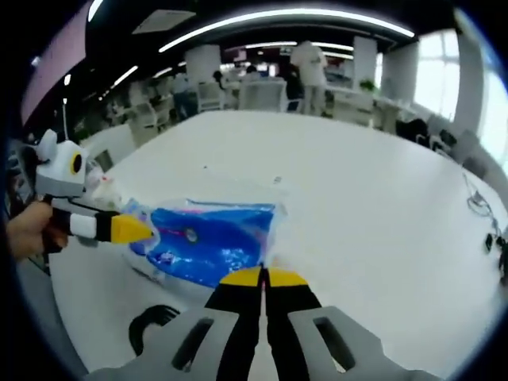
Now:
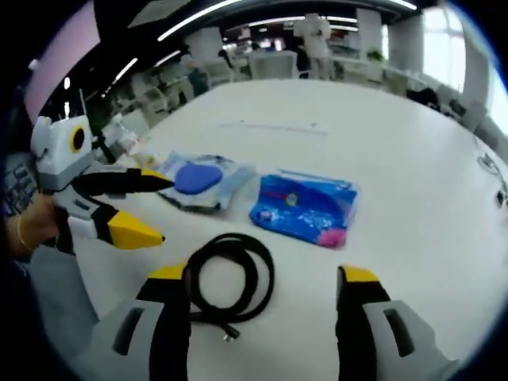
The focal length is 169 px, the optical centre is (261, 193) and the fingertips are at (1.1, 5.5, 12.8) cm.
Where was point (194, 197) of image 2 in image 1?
[141, 258]
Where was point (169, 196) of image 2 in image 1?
[125, 254]
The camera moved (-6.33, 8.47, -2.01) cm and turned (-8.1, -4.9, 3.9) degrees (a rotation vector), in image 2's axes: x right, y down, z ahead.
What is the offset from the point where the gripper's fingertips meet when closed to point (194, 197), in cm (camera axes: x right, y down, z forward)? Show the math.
Match in image 1: (141, 258)
Lens distortion: too large to triangulate
Estimated depth ≈ 26.4 cm
Right of the camera ≈ -11.3 cm
Down from the camera ≈ 0.6 cm
Offset = (right, down, depth) - fingertips = (-11.3, 0.6, 26.4) - (1.1, 5.5, 12.8) = (-12.4, -4.9, 13.6) cm
Would the fingertips close on that exact spot? no
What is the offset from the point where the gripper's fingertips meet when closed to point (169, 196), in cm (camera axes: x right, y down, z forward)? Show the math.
Match in image 1: (125, 254)
Lens distortion: too large to triangulate
Estimated depth ≈ 27.0 cm
Right of the camera ≈ -16.6 cm
Down from the camera ≈ 0.5 cm
Offset = (right, down, depth) - fingertips = (-16.6, 0.5, 27.0) - (1.1, 5.5, 12.8) = (-17.7, -5.0, 14.2) cm
Would the fingertips close on that exact spot? no
